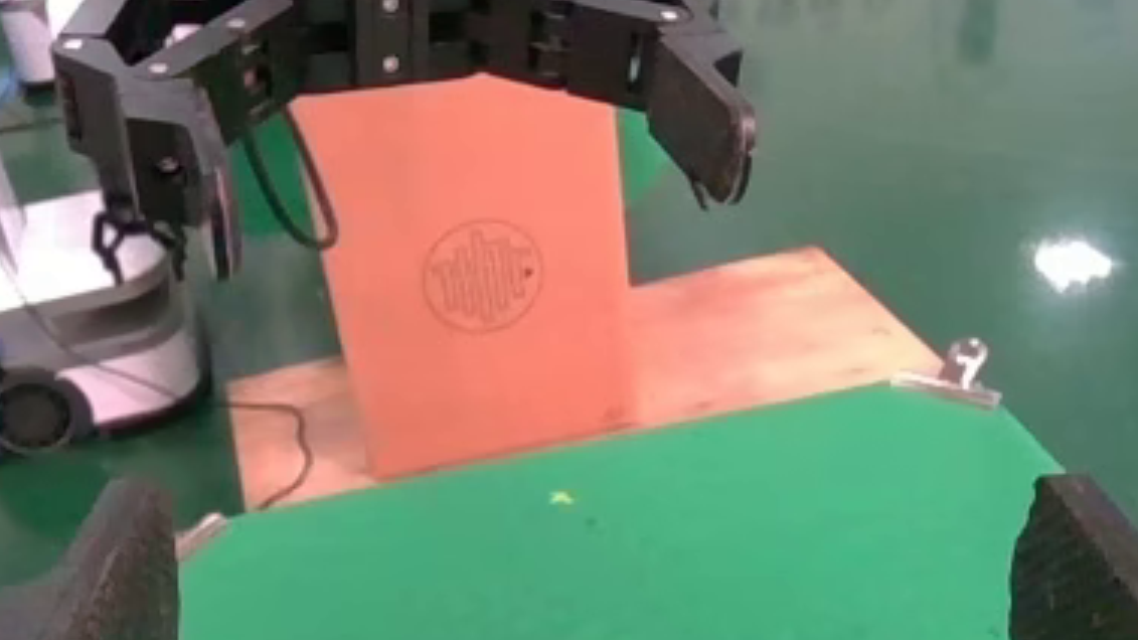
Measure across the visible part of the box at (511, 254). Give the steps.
True span: about 18.6 cm
Opposite edges: (332, 290), (622, 232)
Span in the image = sqrt((622 - 332)^2 + (290 - 232)^2) = 296 px
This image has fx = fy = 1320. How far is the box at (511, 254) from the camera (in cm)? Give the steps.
Depth = focal length * true span / span in the image = 1320 * 18.6 / 296 = 82.9 cm
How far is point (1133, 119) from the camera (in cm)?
120.5
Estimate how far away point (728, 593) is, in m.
0.752
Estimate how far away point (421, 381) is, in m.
0.865
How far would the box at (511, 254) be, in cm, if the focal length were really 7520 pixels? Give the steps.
Depth = focal length * true span / span in the image = 7520 * 18.6 / 296 = 472.5 cm
